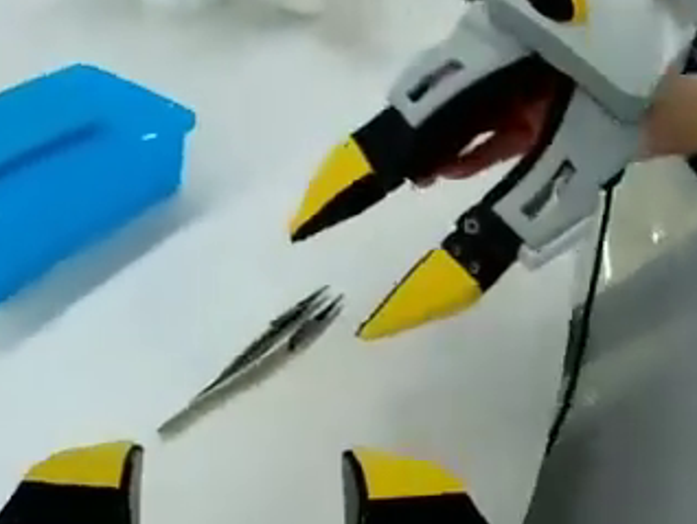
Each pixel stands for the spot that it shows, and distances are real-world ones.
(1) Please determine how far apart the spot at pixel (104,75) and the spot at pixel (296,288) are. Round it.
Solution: roughly 20 cm
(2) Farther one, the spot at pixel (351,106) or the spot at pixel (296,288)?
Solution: The more distant is the spot at pixel (351,106).
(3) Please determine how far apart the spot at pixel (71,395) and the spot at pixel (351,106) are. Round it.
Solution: Looks like 37 cm.
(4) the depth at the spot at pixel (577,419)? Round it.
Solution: Roughly 25 cm from the viewpoint.
